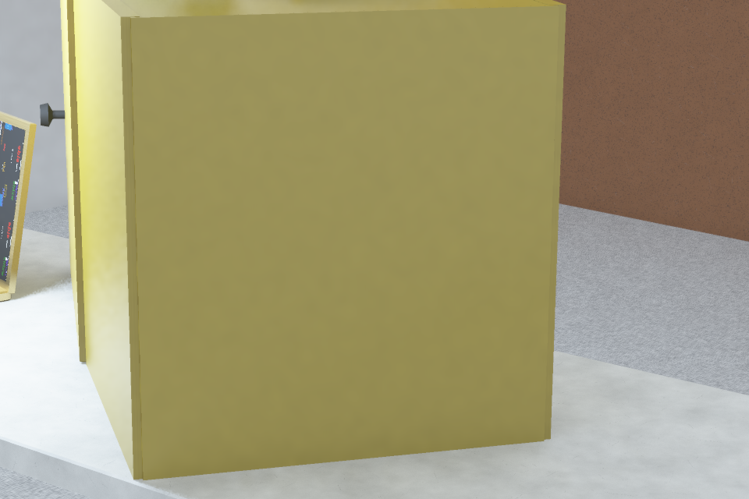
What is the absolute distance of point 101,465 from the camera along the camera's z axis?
1.530 meters

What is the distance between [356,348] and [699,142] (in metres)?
4.180

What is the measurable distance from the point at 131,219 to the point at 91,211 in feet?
0.765

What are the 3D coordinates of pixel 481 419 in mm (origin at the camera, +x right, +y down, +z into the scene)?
(95, 150, 1573)

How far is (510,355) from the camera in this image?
5.135 ft

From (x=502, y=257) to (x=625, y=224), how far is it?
13.811 ft

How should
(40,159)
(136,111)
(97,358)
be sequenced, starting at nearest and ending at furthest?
1. (136,111)
2. (97,358)
3. (40,159)

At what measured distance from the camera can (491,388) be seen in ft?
5.145

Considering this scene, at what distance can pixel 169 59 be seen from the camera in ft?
4.648

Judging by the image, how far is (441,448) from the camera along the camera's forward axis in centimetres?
156.9

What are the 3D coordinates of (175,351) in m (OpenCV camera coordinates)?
(-0.165, 0.084, 1.479)

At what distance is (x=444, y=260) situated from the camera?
5.004 feet

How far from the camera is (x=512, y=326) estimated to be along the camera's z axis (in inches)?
61.37

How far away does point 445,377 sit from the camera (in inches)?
61.15

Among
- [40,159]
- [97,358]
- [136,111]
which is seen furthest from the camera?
[40,159]

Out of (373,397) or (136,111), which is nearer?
(136,111)

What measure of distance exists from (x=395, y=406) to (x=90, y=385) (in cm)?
34.6

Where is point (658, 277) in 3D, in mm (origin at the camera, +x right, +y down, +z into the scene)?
(810, 79, 5096)

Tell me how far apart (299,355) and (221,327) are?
7.3 centimetres

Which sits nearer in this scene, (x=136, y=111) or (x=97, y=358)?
(x=136, y=111)

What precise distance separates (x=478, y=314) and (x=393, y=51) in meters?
0.245

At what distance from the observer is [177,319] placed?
1.472 meters
